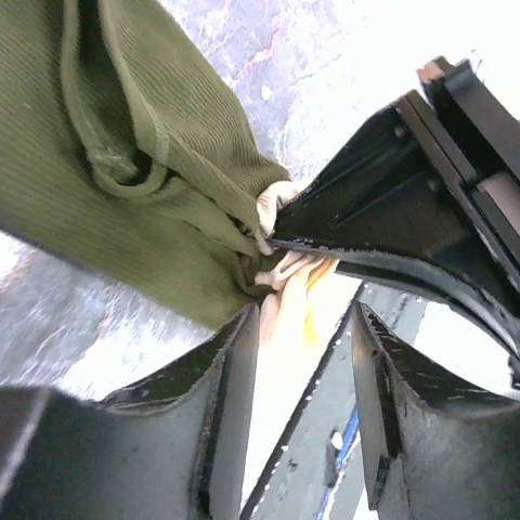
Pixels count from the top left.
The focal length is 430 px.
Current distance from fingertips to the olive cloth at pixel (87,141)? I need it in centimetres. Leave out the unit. 9.0
